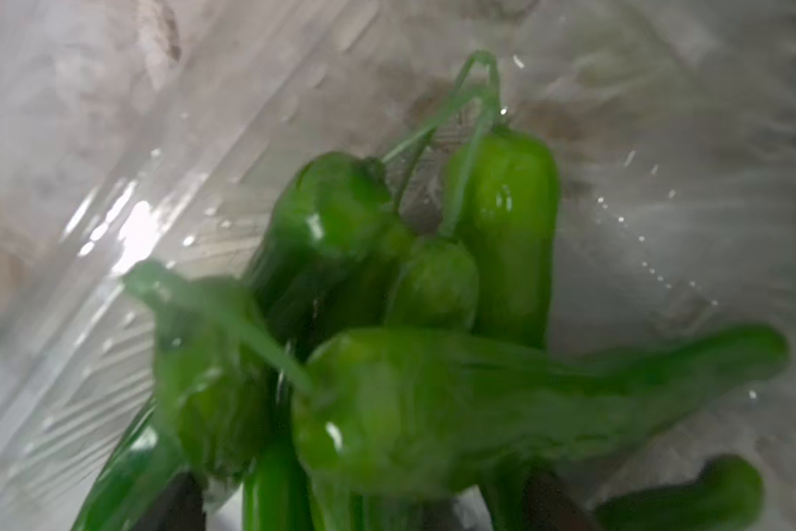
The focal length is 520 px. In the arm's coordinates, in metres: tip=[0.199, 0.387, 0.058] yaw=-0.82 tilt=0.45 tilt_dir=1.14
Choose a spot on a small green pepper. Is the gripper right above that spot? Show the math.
Small green pepper: at (663, 522)
Spot straight below the gripper: (367, 500)
Offset right in the image ≈ 0.060 m
Offset up in the image ≈ -0.012 m
Image right, in the arm's axes = (cos(yaw), sin(yaw)) = (cos(-0.82), sin(-0.82)) = (0.682, -0.731)
Image up, in the arm's axes = (-sin(yaw), cos(yaw)) = (0.731, 0.682)
Move = offset right × image right + offset up × image up = 0.060 × (0.682, -0.731) + (-0.012) × (0.731, 0.682) = (0.032, -0.052) m
New position = tip + move = (0.199, 0.387) + (0.032, -0.052) = (0.231, 0.335) m
Distance to move = √(0.032² + (-0.052)²) = 0.061 m
Lined up (within 0.02 m)? 0.061 ≥ 0.02, so no
